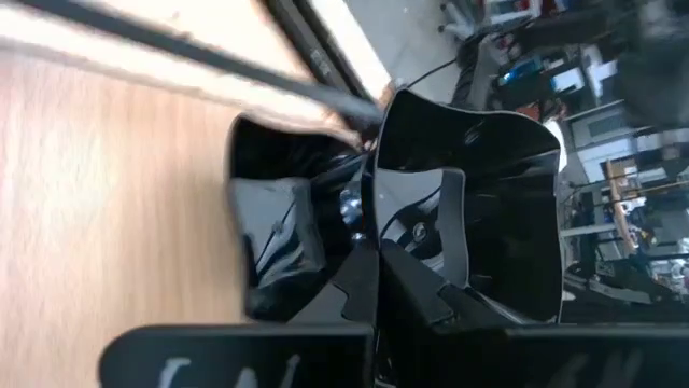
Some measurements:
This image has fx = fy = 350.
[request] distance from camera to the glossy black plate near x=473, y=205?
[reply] I'd say 147 millimetres.
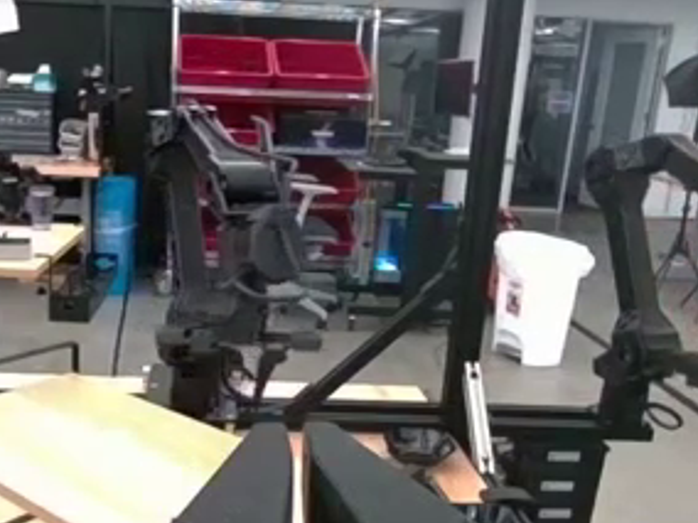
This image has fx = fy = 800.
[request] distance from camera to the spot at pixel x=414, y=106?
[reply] I'd say 4762 millimetres.
